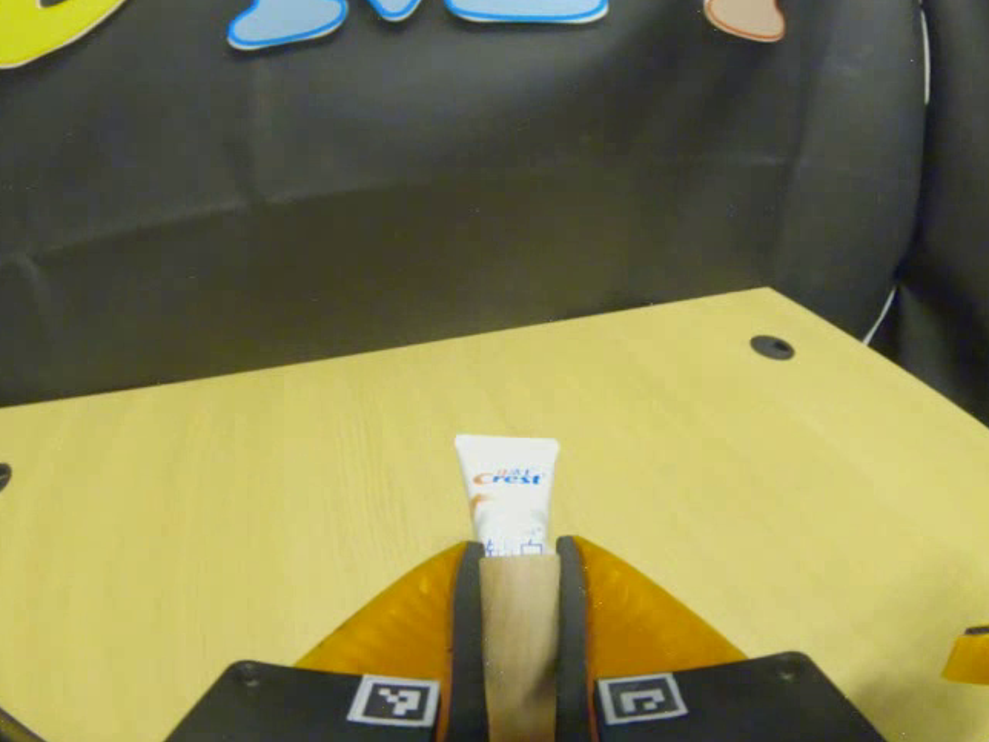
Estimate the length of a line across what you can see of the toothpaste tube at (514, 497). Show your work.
True size: about 2.8 cm
Edge pixels: (468, 495), (551, 499)
Size in the image = sqrt((551 - 468)^2 + (499 - 495)^2) = 83 px
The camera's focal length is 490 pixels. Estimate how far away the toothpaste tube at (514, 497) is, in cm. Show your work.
Distance = focal length * true size / size in the image = 490 * 2.8 / 83 = 16.5 cm
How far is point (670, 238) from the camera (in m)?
0.622
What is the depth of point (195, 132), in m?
0.400
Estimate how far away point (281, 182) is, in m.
0.455
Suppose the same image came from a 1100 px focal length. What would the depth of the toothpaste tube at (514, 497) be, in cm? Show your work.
Distance = focal length * true size / size in the image = 1100 * 2.8 / 83 = 37.1 cm
